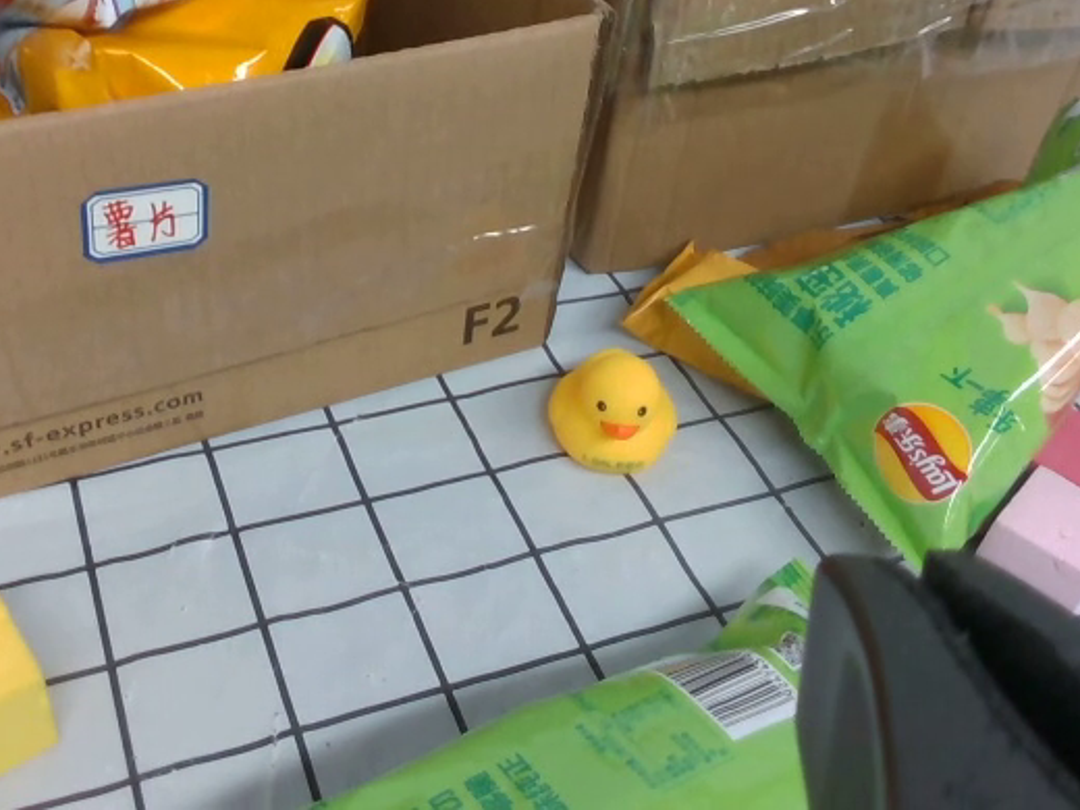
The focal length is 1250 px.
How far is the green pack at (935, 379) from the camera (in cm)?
43.3
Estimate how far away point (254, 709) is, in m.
0.384
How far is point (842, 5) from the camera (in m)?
0.498
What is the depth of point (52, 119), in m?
0.348
